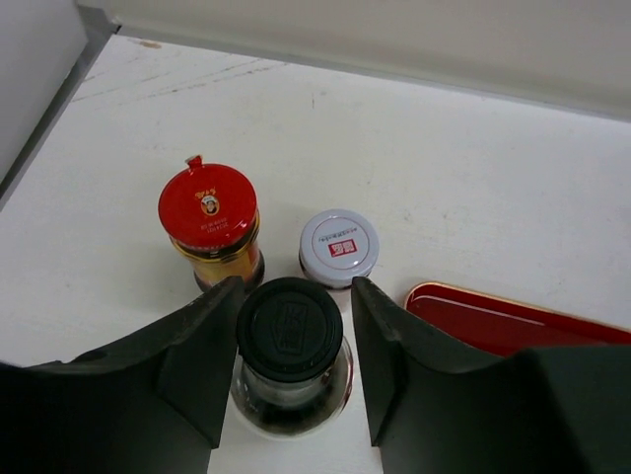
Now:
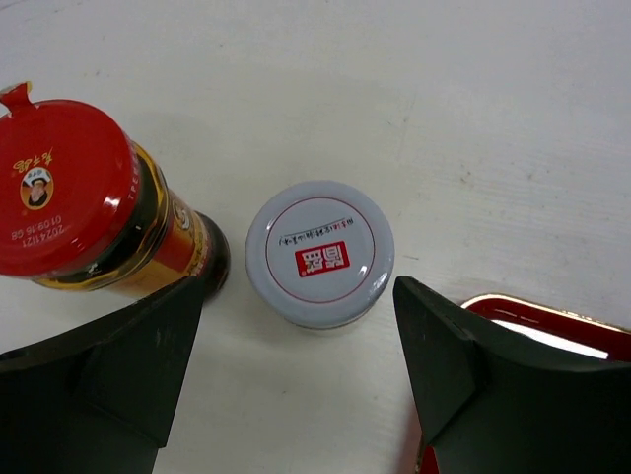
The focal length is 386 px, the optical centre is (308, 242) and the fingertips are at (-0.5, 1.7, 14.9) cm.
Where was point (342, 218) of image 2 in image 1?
[351, 228]
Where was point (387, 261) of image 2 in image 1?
[376, 251]
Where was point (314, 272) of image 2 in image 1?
[338, 254]
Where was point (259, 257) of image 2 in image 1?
[308, 246]
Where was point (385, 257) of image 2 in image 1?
[375, 249]
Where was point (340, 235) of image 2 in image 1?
[351, 236]
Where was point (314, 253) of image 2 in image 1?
[338, 245]
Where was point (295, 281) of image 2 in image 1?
[329, 259]
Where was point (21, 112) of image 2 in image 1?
[197, 169]
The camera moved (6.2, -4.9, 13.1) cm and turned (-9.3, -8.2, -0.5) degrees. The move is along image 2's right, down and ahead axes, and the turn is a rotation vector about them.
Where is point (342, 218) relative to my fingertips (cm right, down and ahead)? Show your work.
Same point in image 1: (351, 228)
Lens distortion: small
Corrected for the turn = (351, 228) rotated by (9.3, 8.2, 0.5) degrees = (410, 164)
Disparity in x = 410 - 342 = 68 px
Pixels from centre = 410 - 308 = 102 px
Depth = (focal length × move right - pixels from centre × move ahead) / disparity = (386 × 6.2 - 102 × 13.1) / 68 = (2393.2 - 1336.2) / 68 = 1057 / 68 = 15.5 cm
Right of the camera = (x - centre x) × depth / focal length = (342 - 308) × 15.5 / 386 = 1.4 cm
Down from the camera = (y - centre y) × depth / focal length = (218 - 242) × 15.5 / 386 = -1.0 cm
Offset = (right, down, depth) - fingertips = (1.4, -1.0, 15.5) - (-0.5, 1.7, 14.9) = (1.9, -2.7, 0.6) cm
Between the fingers? no
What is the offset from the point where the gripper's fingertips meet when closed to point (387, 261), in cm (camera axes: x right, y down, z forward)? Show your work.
Same point in image 1: (376, 251)
Lens distortion: small
Corrected for the turn = (376, 251) rotated by (9.3, 8.2, 0.5) degrees = (436, 188)
Disparity in y = 188 - 261 = -73 px
Pixels from centre = 188 - 242 = -54 px
Depth = (focal length × move down - pixels from centre × move ahead) / disparity = (386 × (-4.9) - (-54) × 13.1) / (-73) = (-1891.4 - (-707.4)) / (-73) = -1184 / (-73) = 16.2 cm
Right of the camera = (x - centre x) × depth / focal length = (387 - 308) × 16.2 / 386 = 3.3 cm
Down from the camera = (y - centre y) × depth / focal length = (261 - 242) × 16.2 / 386 = 0.8 cm
Offset = (right, down, depth) - fingertips = (3.3, 0.8, 16.2) - (-0.5, 1.7, 14.9) = (3.8, -0.9, 1.3) cm
Between the fingers? maybe
